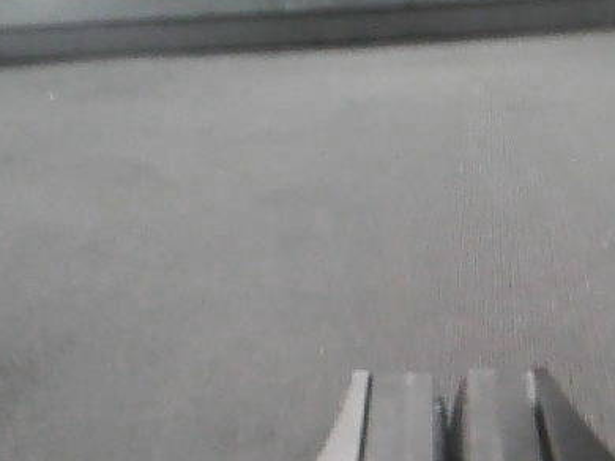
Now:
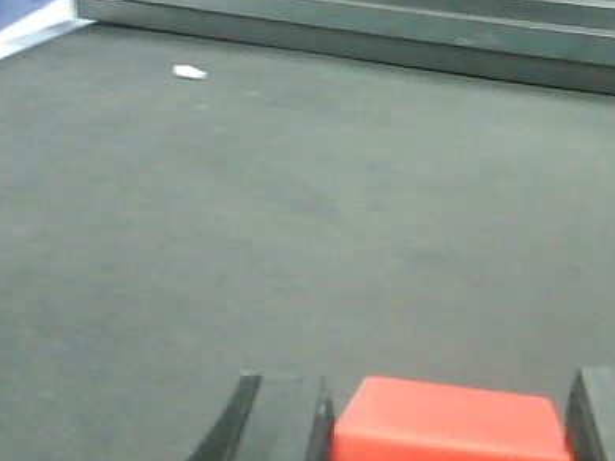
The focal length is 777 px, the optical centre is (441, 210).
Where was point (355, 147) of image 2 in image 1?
[183, 120]
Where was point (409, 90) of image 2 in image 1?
[241, 67]
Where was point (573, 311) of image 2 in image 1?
[468, 209]
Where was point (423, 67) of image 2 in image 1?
[254, 46]
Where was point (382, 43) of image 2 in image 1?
[202, 28]
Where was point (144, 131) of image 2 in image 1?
out of view
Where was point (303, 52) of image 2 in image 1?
[112, 57]
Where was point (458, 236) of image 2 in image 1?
[318, 171]
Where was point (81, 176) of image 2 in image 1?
out of view
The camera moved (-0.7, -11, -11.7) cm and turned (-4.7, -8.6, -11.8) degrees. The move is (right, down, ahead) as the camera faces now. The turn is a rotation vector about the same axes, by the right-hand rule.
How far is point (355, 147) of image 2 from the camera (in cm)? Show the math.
Match in image 1: (183, 120)
Lens distortion: small
With the camera's turn undone = (183, 120) rotated by (4.7, 8.6, 11.8) degrees = (333, 21)
Disparity in y = 21 − 147 = -126 px
Pixels from centre = 21 − 210 = -189 px
Depth = (focal length × move down − pixels from centre × move ahead) ÷ disparity = (777 × (-11) − (-189) × (-11.7)) ÷ (-126) = (-8547 − 2211.3) ÷ (-126) = -10758.3 ÷ (-126) = 85.4 cm
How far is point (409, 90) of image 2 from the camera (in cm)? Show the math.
Match in image 1: (241, 67)
Lens distortion: small
With the camera's turn undone = (241, 67) rotated by (4.7, 8.6, 11.8) degrees = (398, -22)
Disparity in y = -22 − 90 = -112 px
Pixels from centre = -22 − 210 = -232 px
Depth = (focal length × move down − pixels from centre × move ahead) ÷ disparity = (777 × (-11) − (-232) × (-11.7)) ÷ (-112) = (-8547 − 2714.4) ÷ (-112) = -11261.4 ÷ (-112) = 100.5 cm
